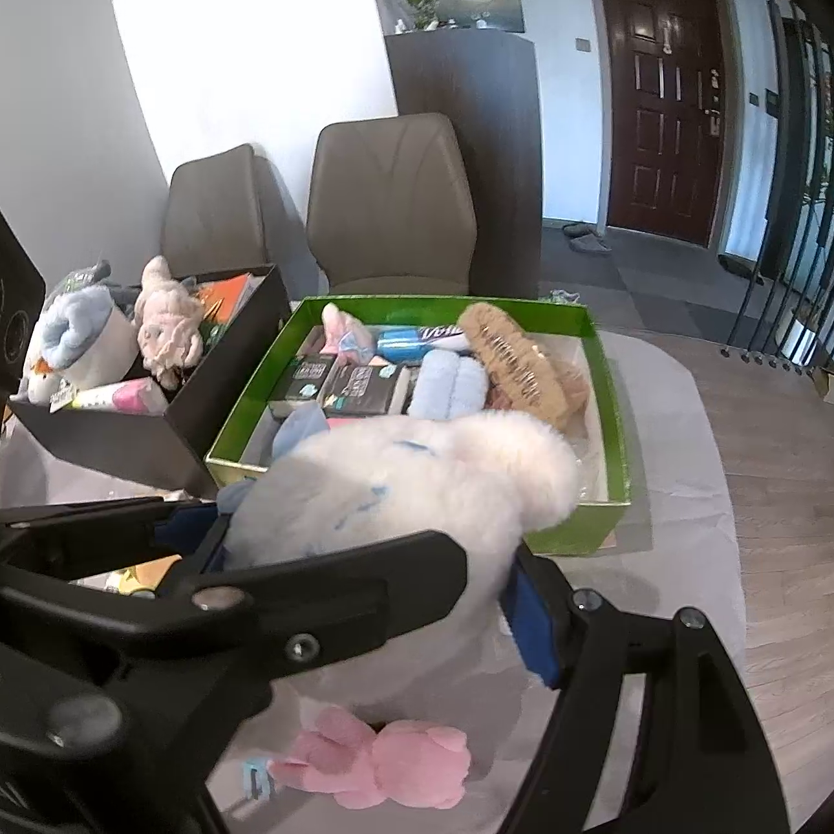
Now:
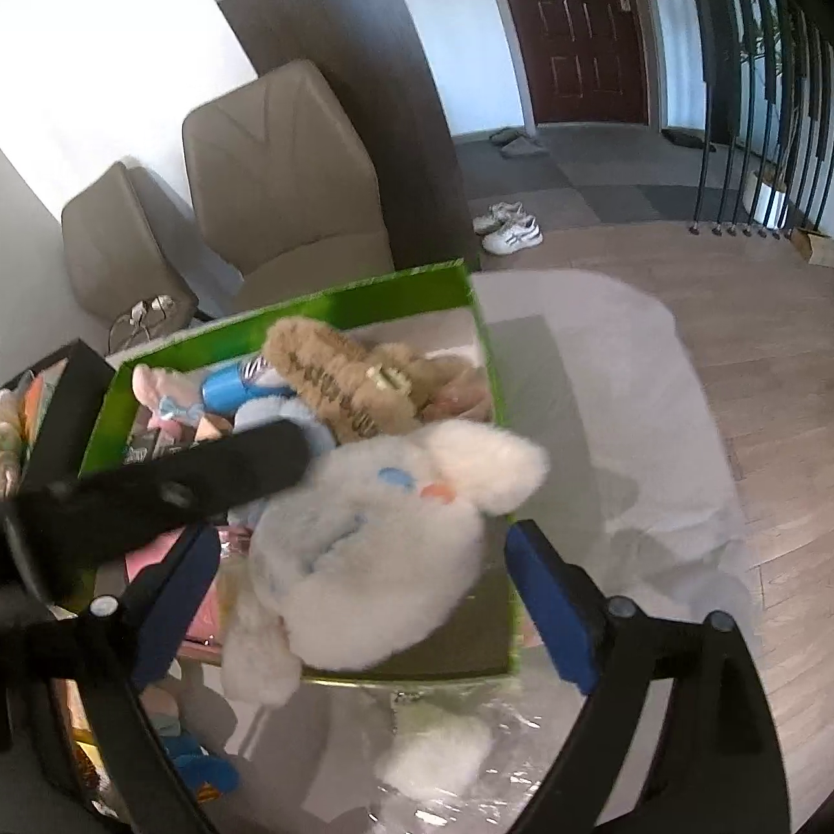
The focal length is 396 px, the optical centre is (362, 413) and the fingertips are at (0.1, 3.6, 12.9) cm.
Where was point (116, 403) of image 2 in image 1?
[293, 327]
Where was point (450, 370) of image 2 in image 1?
[575, 377]
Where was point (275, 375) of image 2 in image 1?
[458, 339]
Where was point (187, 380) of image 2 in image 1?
[364, 328]
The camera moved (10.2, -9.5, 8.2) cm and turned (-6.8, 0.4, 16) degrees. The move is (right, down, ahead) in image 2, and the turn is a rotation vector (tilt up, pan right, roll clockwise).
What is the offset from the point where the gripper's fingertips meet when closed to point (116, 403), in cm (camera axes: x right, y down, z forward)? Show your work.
In image 1: (293, 327)
Lens distortion: too large to triangulate
Depth ≈ 27.4 cm
Right of the camera ≈ -19.8 cm
Down from the camera ≈ -0.8 cm
Offset = (right, down, depth) - fingertips = (-19.8, -0.8, 27.4) - (0.1, 3.6, 12.9) = (-19.9, -4.4, 14.5) cm
Between the fingers? no
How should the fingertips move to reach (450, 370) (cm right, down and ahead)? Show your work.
In image 1: (575, 377)
Lens distortion: too large to triangulate
Depth ≈ 21.5 cm
Right of the camera = (x - centre x) × depth / focal length = (450 - 362) × 21.5 / 396 = 4.8 cm
Down from the camera = (y - centre y) × depth / focal length = (370 - 413) × 21.5 / 396 = -2.3 cm
Offset = (right, down, depth) - fingertips = (4.8, -2.3, 21.5) - (0.1, 3.6, 12.9) = (4.7, -5.9, 8.6) cm
Between the fingers? no
